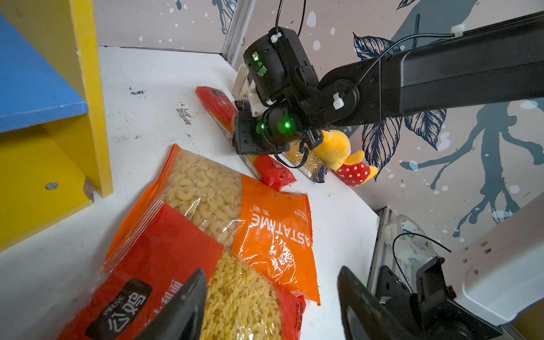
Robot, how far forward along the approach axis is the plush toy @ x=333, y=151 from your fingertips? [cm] 38.6
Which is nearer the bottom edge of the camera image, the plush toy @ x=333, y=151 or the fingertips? the fingertips
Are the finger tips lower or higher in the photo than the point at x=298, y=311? higher
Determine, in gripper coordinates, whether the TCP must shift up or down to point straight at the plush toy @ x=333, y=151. down
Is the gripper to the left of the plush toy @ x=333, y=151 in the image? yes
